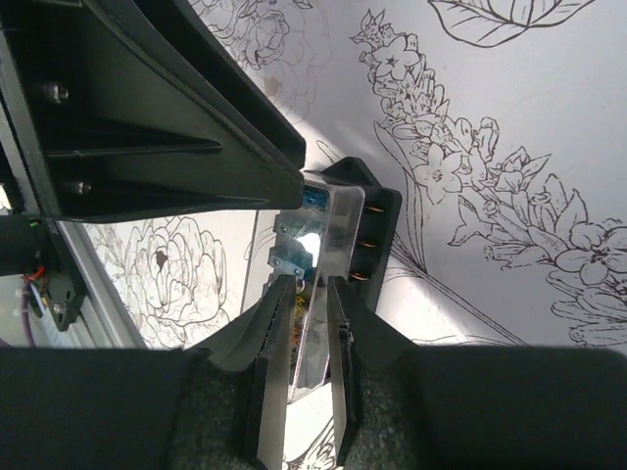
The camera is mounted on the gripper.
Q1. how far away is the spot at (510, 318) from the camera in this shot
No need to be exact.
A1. 0.14 meters.

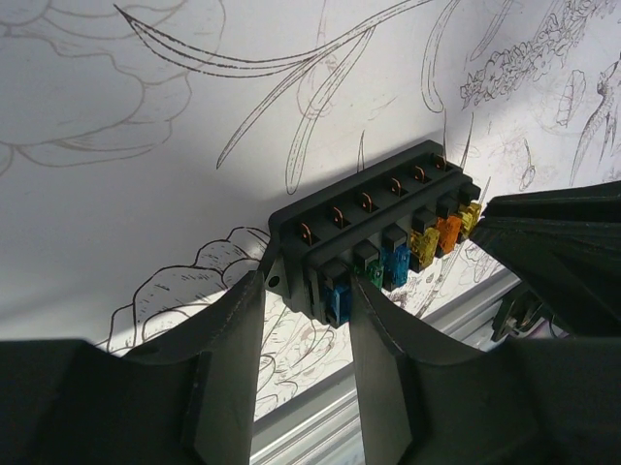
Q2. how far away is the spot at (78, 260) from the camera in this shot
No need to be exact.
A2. 0.11 meters.

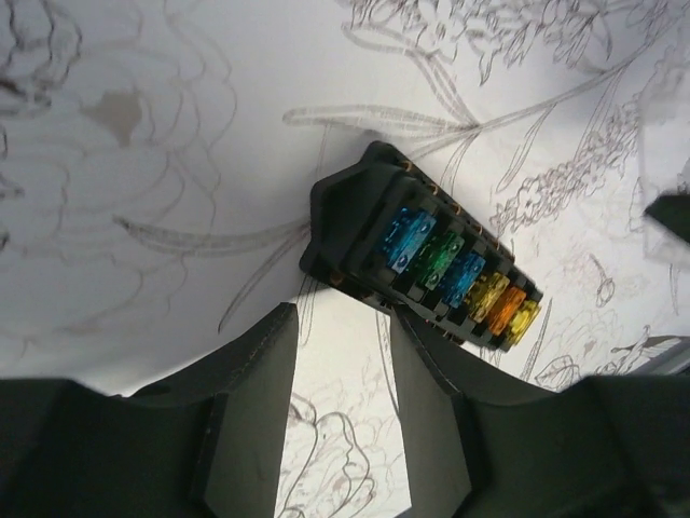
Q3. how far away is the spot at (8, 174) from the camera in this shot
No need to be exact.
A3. 0.10 meters.

